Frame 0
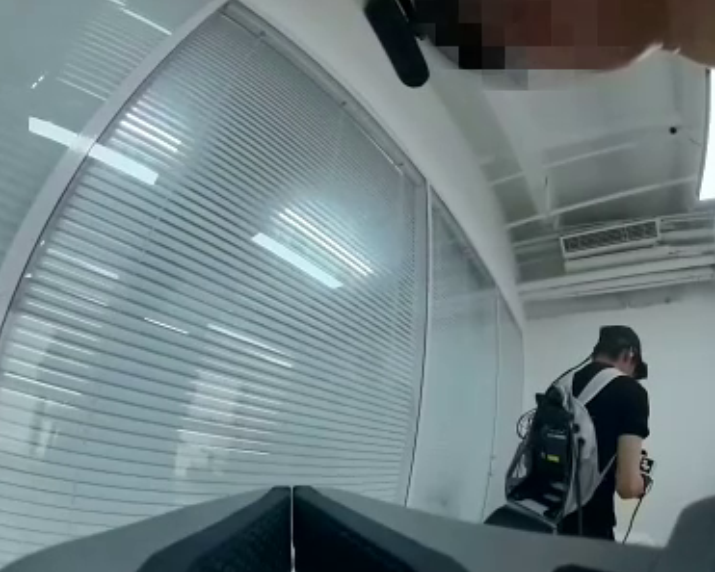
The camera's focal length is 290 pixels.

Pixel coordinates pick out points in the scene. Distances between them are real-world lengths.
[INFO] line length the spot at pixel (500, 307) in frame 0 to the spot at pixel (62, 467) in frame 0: 2.38m
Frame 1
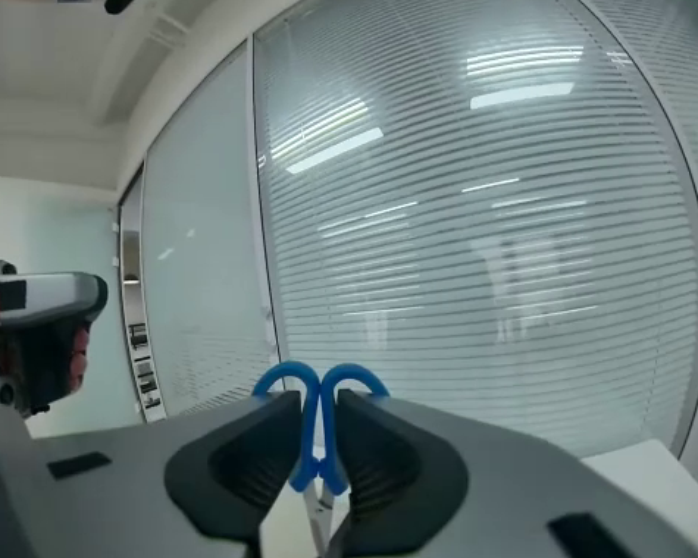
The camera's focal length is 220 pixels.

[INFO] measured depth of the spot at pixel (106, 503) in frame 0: 0.25m
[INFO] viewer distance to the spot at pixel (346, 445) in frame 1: 0.09m
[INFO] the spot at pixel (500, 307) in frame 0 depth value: 2.10m
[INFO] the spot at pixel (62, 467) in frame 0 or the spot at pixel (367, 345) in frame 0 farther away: The spot at pixel (367, 345) in frame 0
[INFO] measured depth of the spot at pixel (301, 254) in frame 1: 0.55m
